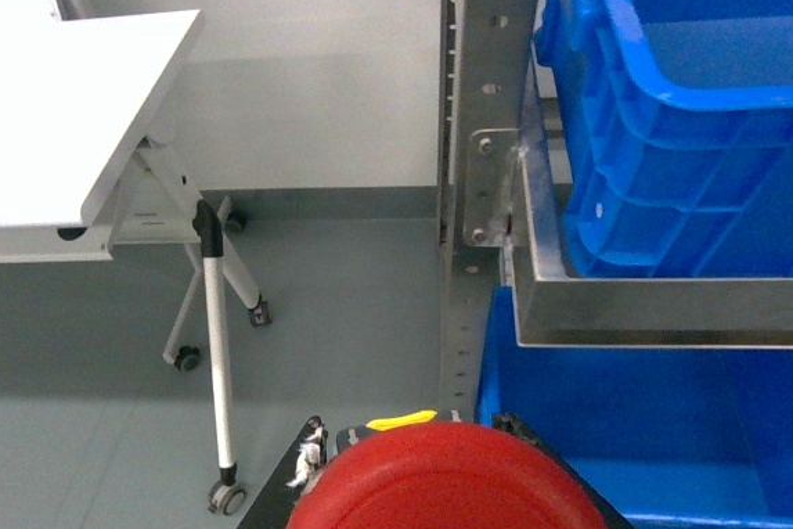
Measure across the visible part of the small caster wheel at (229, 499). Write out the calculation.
Actual size: about 6.5 cm
Endpoints: (209, 496), (243, 501)
Size in the image = sqrt((243 - 209)^2 + (501 - 496)^2) = 34 px
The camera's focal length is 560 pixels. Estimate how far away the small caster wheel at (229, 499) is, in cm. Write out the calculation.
Depth = focal length * actual size / size in the image = 560 * 6.5 / 34 = 107.1 cm
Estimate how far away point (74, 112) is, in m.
0.694
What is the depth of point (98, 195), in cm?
60.4
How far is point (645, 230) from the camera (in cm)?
34.7
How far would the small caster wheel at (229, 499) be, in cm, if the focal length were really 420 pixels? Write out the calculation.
Depth = focal length * actual size / size in the image = 420 * 6.5 / 34 = 80.3 cm
